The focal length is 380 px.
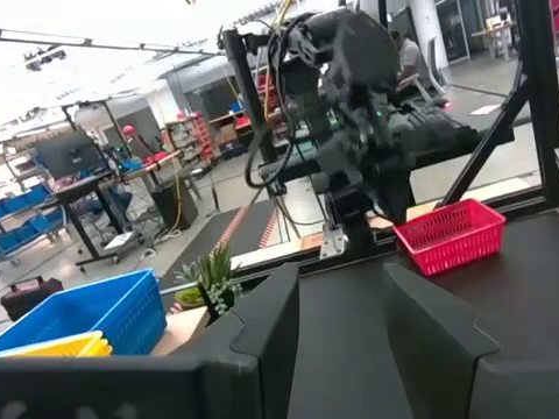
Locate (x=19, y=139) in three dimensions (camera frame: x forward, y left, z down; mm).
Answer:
(4882, 3208, -871)

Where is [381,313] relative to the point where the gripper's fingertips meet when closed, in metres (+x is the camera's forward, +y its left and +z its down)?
(0.445, -0.135, 0.136)

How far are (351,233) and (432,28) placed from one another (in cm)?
462.1

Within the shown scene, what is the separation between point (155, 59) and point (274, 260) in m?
4.88

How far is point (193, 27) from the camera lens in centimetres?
484.7

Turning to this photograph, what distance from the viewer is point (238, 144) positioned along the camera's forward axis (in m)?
5.42

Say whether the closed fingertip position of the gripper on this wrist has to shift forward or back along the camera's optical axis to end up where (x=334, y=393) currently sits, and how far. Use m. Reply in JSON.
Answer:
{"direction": "forward", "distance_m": 0.342}

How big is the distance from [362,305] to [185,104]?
5000mm

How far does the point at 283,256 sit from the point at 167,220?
3.90 metres

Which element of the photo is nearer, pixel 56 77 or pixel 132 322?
pixel 132 322

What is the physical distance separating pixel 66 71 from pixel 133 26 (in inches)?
39.90

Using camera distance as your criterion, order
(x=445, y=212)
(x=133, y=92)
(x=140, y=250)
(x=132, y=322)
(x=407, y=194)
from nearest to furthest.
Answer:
(x=132, y=322)
(x=407, y=194)
(x=445, y=212)
(x=140, y=250)
(x=133, y=92)

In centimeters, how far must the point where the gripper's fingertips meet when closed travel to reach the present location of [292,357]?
2.8

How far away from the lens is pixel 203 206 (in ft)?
16.28

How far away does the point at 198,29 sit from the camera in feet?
16.01

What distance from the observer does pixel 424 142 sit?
1.00m

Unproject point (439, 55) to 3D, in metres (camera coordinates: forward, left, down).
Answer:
(4.534, -1.987, -1.914)

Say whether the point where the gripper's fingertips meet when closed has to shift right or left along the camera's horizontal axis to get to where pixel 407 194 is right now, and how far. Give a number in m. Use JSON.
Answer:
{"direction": "right", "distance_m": 0.139}

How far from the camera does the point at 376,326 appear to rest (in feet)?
1.75

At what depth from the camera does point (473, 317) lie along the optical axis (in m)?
0.07

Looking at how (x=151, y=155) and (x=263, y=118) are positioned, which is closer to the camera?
(x=263, y=118)

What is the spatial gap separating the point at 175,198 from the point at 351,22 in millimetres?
4358

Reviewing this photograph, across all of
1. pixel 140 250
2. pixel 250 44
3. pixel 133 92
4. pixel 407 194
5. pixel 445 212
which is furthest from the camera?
pixel 133 92

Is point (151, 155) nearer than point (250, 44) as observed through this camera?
No

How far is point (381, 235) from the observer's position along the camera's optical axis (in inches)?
29.13

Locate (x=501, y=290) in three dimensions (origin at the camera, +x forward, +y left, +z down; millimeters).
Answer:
(497, -307, 112)

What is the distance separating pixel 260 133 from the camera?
1.16 metres
